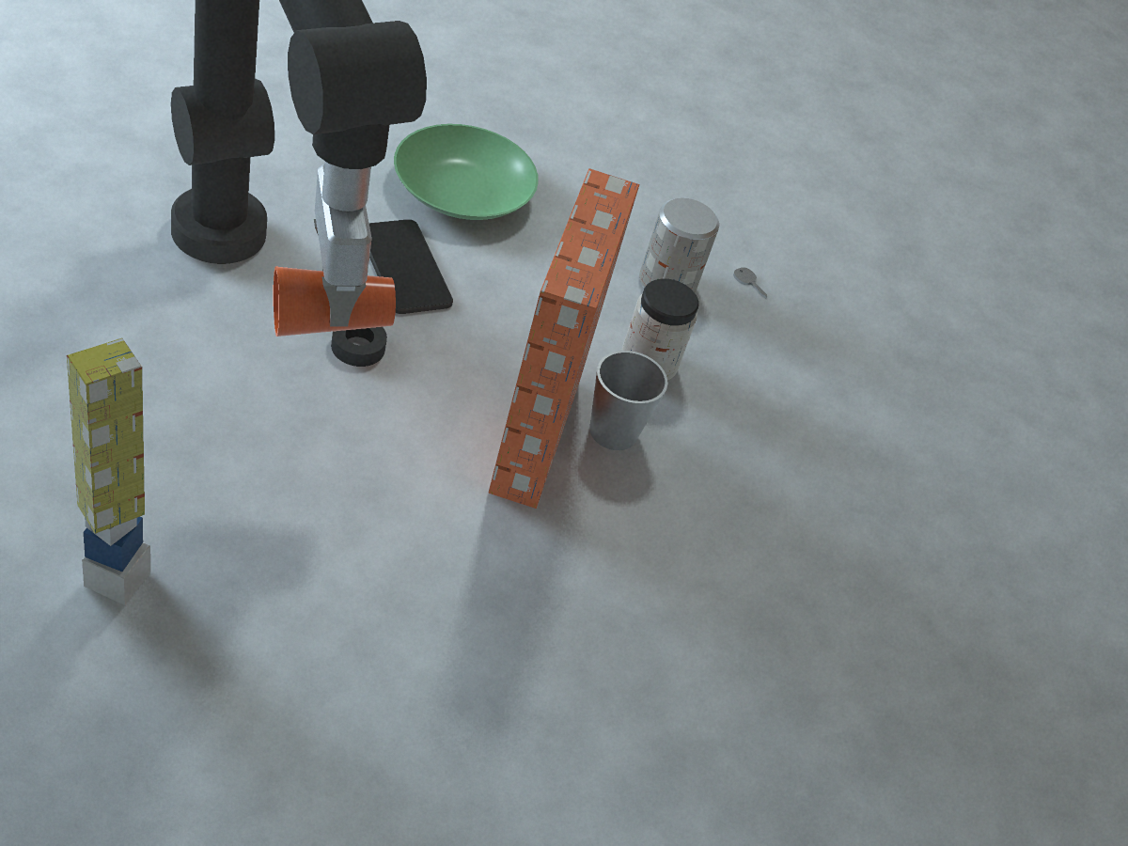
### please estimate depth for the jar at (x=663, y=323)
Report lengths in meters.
1.58 m

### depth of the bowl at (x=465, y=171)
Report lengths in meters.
1.84 m

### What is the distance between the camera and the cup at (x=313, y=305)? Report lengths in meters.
1.31 m

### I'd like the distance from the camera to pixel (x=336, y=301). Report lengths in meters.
1.29 m

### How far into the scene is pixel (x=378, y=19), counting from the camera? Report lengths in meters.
2.04 m

